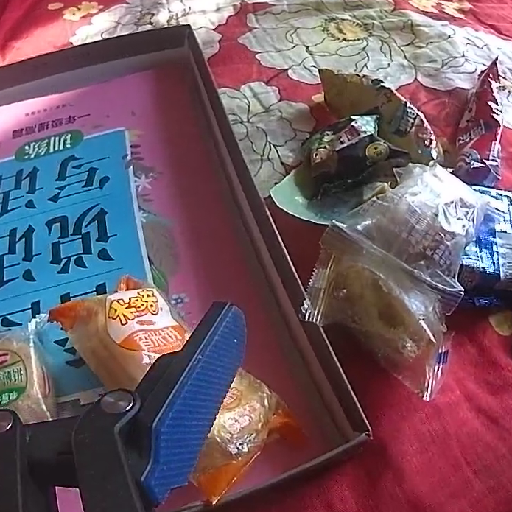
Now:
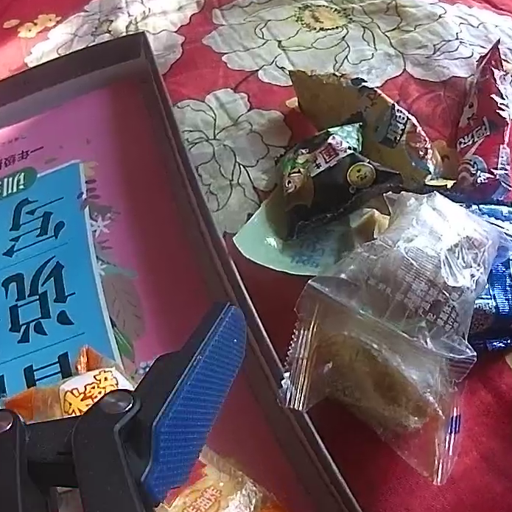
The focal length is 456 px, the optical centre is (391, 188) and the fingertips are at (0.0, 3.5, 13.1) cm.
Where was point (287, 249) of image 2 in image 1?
[312, 206]
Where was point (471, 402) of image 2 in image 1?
[458, 351]
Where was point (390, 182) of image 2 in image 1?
[401, 158]
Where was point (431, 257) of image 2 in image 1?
[430, 207]
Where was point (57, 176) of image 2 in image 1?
[103, 139]
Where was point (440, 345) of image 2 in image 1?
[435, 277]
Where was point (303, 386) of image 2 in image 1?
[320, 309]
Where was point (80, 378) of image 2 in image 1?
[124, 293]
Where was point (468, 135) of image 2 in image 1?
[466, 133]
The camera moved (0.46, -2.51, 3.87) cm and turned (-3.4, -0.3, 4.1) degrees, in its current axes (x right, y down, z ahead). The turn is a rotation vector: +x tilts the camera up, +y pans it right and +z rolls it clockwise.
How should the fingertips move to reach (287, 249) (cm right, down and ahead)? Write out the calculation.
In image 1: (312, 206)
Lens distortion: small
With the camera's turn undone = (312, 206) rotated by (3.4, 0.3, -4.1) degrees = (315, 184)
Disparity in y = 184 − 249 = -65 px
Pixels from centre = 184 − 188 = -4 px
Depth = (focal length × move down − pixels from centre × move ahead) / disparity = (456 × (-2.51) − (-4) × 3.87) / (-65) = (-1144.56 − (-15.48)) / (-65) = -1129.08 / (-65) = 17.4 cm
Right of the camera = (x − centre x) × depth / focal length = (287 − 391) × 17.4 / 456 = -4.0 cm
Down from the camera = (y − centre y) × depth / focal length = (249 − 188) × 17.4 / 456 = 2.3 cm
Offset = (right, down, depth) − fingertips = (-4.0, 2.3, 17.4) − (0.0, 3.5, 13.1) = (-4.0, -1.2, 4.3) cm
Is that point where the fingertips would close? no
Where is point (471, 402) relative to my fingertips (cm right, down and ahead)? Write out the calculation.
In image 1: (458, 351)
Lens distortion: too large to triangulate
Estimated depth ≈ 16.5 cm
Right of the camera ≈ 3.2 cm
Down from the camera ≈ 8.5 cm
Offset = (right, down, depth) − fingertips = (3.2, 8.5, 16.5) − (0.0, 3.5, 13.1) = (3.2, 5.0, 3.4) cm
Is that point where the fingertips would close? no
